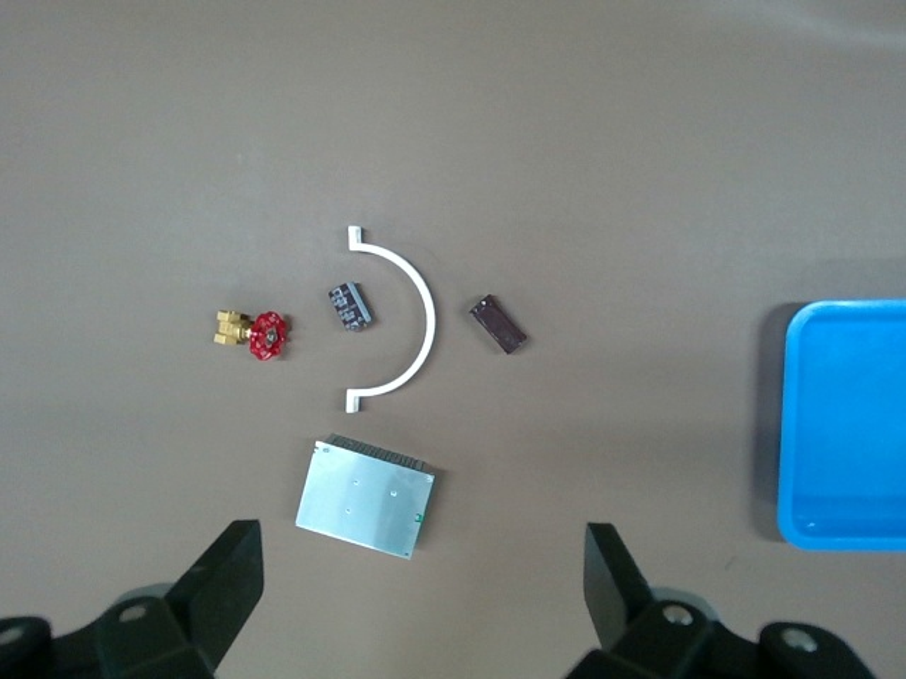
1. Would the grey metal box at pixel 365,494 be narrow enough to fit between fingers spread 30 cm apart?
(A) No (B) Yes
B
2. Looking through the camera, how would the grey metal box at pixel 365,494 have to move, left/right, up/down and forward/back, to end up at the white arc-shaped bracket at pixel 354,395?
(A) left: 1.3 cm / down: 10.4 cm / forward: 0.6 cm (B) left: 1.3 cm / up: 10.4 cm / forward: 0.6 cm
B
